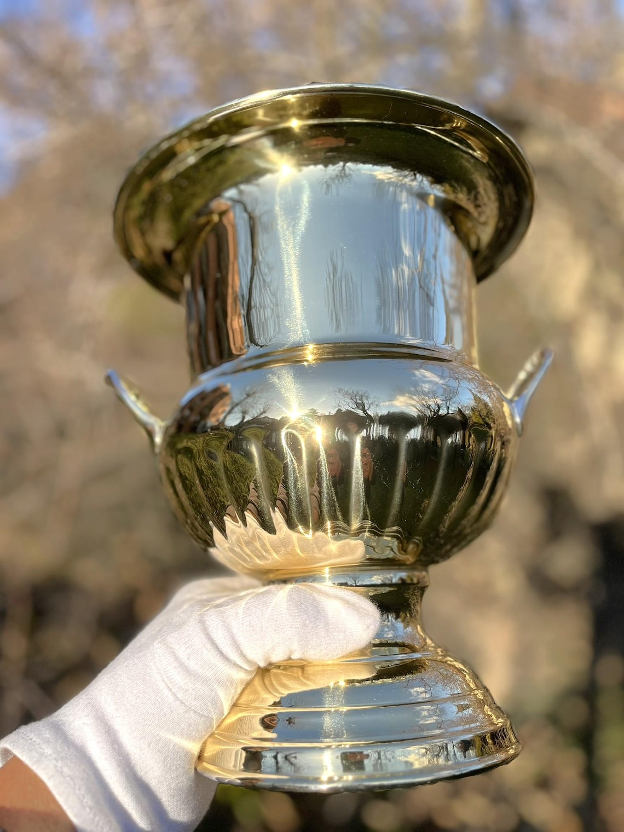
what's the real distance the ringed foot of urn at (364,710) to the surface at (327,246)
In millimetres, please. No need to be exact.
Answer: About 165 millimeters
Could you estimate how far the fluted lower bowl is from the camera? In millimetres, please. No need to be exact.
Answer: About 316 millimeters
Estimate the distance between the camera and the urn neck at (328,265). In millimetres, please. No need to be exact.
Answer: About 335 millimeters
